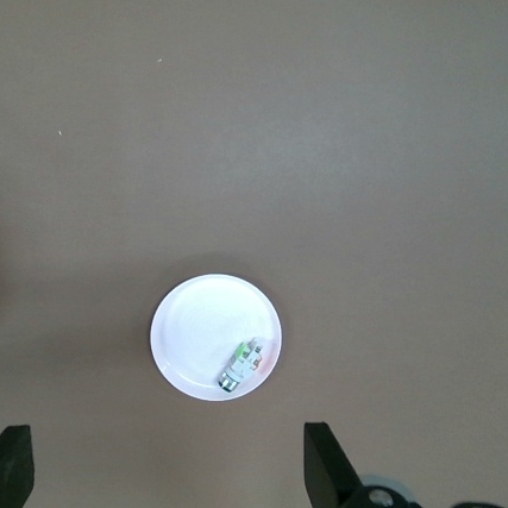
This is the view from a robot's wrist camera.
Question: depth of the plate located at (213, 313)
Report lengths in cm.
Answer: about 65.6 centimetres

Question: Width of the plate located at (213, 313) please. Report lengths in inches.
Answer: about 7.3 inches

